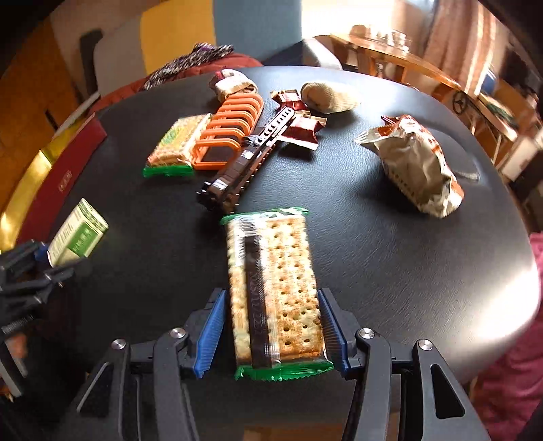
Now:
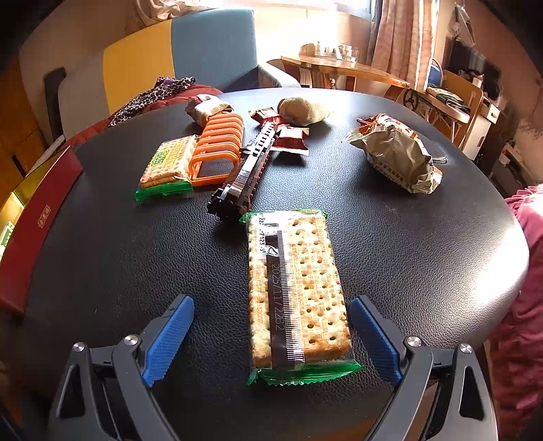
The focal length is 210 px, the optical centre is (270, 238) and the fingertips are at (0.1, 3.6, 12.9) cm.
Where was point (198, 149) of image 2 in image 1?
[206, 132]
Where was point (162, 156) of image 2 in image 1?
[173, 134]
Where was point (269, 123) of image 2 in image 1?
[286, 109]
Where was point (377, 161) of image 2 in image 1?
[388, 169]
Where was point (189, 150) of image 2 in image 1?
[199, 131]
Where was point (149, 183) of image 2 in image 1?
[155, 162]
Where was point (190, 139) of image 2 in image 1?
[204, 118]
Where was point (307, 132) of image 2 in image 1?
[323, 123]
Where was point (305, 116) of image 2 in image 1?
[326, 105]
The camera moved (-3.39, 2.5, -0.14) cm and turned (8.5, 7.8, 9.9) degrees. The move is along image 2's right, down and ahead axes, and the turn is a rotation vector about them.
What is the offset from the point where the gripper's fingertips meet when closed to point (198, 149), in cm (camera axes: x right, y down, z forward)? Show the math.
In image 1: (206, 132)
Lens distortion: too large to triangulate
Estimated depth ≈ 18.6 cm
Right of the camera ≈ -7.2 cm
Down from the camera ≈ -8.8 cm
Offset = (right, down, depth) - fingertips = (-7.2, -8.8, 18.6) - (0.1, 3.6, 12.9) = (-7.3, -12.4, 5.7) cm
Would the fingertips close on that exact spot? no
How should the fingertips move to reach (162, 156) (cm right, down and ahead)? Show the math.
In image 1: (173, 134)
Lens distortion: too large to triangulate
Estimated depth ≈ 19.3 cm
Right of the camera ≈ -11.8 cm
Down from the camera ≈ -8.9 cm
Offset = (right, down, depth) - fingertips = (-11.8, -8.9, 19.3) - (0.1, 3.6, 12.9) = (-11.9, -12.5, 6.4) cm
Would the fingertips close on that exact spot? no
